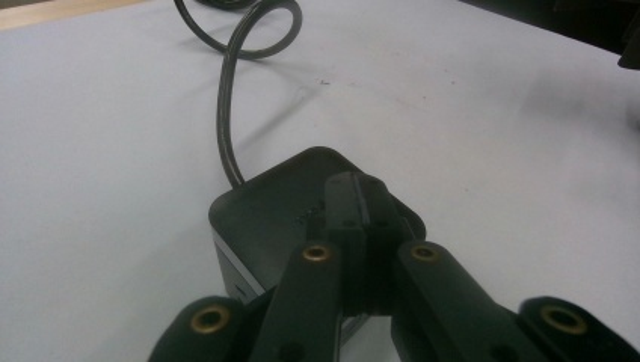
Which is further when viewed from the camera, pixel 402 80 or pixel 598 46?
pixel 598 46

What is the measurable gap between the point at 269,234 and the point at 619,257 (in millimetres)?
217

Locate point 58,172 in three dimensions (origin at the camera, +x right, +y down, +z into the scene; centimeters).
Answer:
(-14.7, -0.5, 18.3)

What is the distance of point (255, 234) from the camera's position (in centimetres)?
10.5

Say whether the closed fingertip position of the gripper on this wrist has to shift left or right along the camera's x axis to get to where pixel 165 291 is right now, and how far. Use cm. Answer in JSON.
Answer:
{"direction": "left", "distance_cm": 8.0}

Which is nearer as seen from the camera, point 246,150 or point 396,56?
point 246,150

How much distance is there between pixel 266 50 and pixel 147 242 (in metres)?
0.187

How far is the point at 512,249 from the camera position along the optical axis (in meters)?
0.188

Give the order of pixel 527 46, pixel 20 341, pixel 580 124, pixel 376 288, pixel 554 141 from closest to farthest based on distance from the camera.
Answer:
pixel 376 288 → pixel 20 341 → pixel 554 141 → pixel 580 124 → pixel 527 46

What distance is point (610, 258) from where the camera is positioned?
0.193m

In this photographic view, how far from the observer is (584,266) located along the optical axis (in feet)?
0.613

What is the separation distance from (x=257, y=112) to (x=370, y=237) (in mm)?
184

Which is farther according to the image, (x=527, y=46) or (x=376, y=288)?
(x=527, y=46)

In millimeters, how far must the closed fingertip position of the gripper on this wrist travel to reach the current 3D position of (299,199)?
17

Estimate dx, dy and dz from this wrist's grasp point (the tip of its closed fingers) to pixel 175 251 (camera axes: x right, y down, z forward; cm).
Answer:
(-8.1, 2.7, 4.7)

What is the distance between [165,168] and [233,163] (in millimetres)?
55

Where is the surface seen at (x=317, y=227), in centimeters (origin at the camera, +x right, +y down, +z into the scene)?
(-0.1, 1.2, 8.8)

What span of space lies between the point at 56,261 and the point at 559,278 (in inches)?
10.07

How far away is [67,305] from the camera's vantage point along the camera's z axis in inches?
5.45

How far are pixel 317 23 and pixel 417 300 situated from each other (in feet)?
1.158

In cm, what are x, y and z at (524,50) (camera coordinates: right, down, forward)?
(23.6, -15.1, 37.6)

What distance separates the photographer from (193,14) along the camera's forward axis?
332 millimetres

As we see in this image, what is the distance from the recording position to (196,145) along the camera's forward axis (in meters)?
0.210

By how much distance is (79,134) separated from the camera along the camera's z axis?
0.203m

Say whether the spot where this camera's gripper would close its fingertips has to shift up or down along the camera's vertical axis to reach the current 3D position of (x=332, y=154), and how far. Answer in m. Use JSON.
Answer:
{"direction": "up", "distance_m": 0.018}

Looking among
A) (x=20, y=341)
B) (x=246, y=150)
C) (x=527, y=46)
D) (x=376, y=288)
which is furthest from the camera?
(x=527, y=46)

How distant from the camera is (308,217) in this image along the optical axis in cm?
10.3
